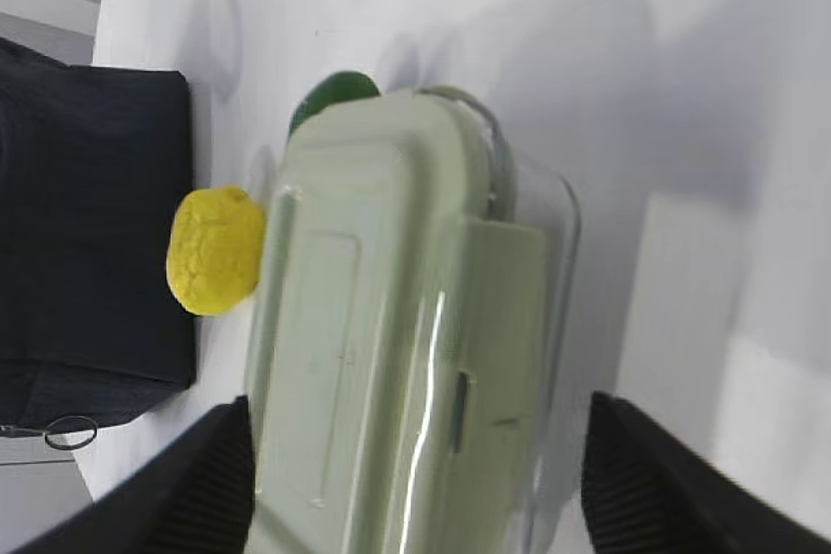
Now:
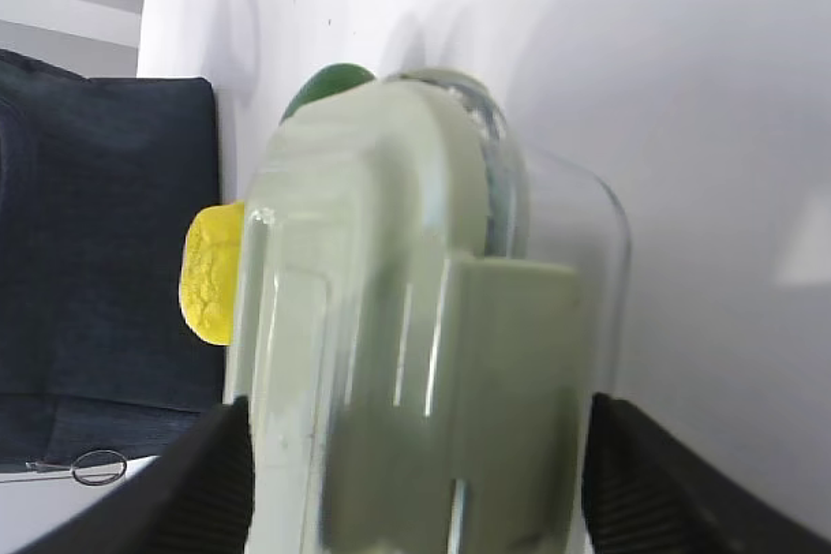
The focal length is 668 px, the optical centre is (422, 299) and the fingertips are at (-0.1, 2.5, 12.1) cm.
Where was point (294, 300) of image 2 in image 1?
[323, 257]
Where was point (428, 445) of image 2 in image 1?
[447, 349]
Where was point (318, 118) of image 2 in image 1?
[349, 117]
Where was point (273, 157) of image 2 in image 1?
[303, 147]
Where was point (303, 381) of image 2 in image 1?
[332, 317]
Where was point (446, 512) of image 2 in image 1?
[458, 396]
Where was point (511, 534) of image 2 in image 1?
[498, 415]
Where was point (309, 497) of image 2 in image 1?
[337, 403]
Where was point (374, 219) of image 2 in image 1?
[406, 194]
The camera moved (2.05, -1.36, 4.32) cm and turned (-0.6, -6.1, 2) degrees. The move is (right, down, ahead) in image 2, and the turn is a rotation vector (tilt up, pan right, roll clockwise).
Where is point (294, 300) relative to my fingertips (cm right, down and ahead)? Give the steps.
Same point in image 1: (323, 257)
Lens distortion: small
With the camera's turn undone = (323, 257) rotated by (0.6, 6.1, -2) degrees = (393, 253)
Parallax in x = 393 − 294 = 99 px
Pixels from centre = 393 − 422 = -29 px
Depth = (focal length × move right − pixels from centre × move ahead) / parallax = (668 × 2.05 − (-29) × 4.32) / 99 = (1369.4 − (-125.28)) / 99 = 1494.68 / 99 = 15.1 cm
Right of the camera = (x − centre x) × depth / focal length = (294 − 422) × 15.1 / 668 = -2.9 cm
Down from the camera = (y − centre y) × depth / focal length = (300 − 299) × 15.1 / 668 = 0.0 cm
Offset = (right, down, depth) − fingertips = (-2.9, 0.0, 15.1) − (-0.1, 2.5, 12.1) = (-2.8, -2.5, 3.0) cm
Would the fingertips close on that exact spot? no
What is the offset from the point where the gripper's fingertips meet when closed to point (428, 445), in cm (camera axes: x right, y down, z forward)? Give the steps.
Same point in image 1: (447, 349)
Lens distortion: small
With the camera's turn undone = (447, 349) rotated by (0.6, 6.1, -2) degrees = (520, 340)
Parallax in y = 340 − 445 = -105 px
Pixels from centre = 340 − 299 = 41 px
Depth = (focal length × move down − pixels from centre × move ahead) / parallax = (668 × (-1.36) − 41 × 4.32) / (-105) = (-908.48 − 177.12) / (-105) = -1085.6 / (-105) = 10.3 cm
Right of the camera = (x − centre x) × depth / focal length = (428 − 422) × 10.3 / 668 = 0.1 cm
Down from the camera = (y − centre y) × depth / focal length = (445 − 299) × 10.3 / 668 = 2.3 cm
Offset = (right, down, depth) − fingertips = (0.1, 2.3, 10.3) − (-0.1, 2.5, 12.1) = (0.2, -0.2, -1.8) cm
Would the fingertips close on that exact spot? maybe
